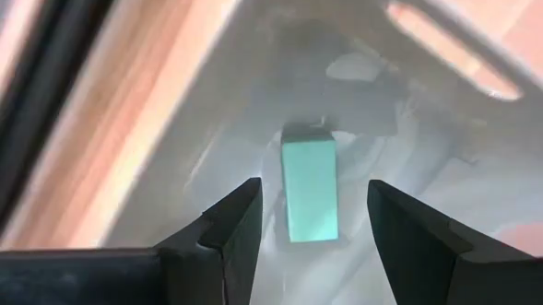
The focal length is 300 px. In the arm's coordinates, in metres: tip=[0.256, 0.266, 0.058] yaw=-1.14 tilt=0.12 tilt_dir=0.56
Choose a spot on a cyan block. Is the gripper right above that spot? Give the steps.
Cyan block: at (309, 195)
Spot straight below the gripper: (317, 155)
Gap right in the picture: about -0.004 m
Gap up in the picture: about -0.023 m
Picture right, in the arm's axes = (cos(yaw), sin(yaw)) = (cos(-1.14), sin(-1.14)) = (0.418, -0.909)
Picture up, in the arm's axes = (-sin(yaw), cos(yaw)) = (0.909, 0.418)
Move = gap right * picture right + gap up * picture up = -0.004 * (0.418, -0.909) + (-0.023) * (0.909, 0.418) = (-0.023, -0.006) m
New position = tip + move = (0.256, 0.266) + (-0.023, -0.006) = (0.233, 0.260) m
Distance to move = sqrt((-0.023)^2 + (-0.006)^2) = 0.024 m
Lined up (within 0.02 m)? 0.024 >= 0.02, so no
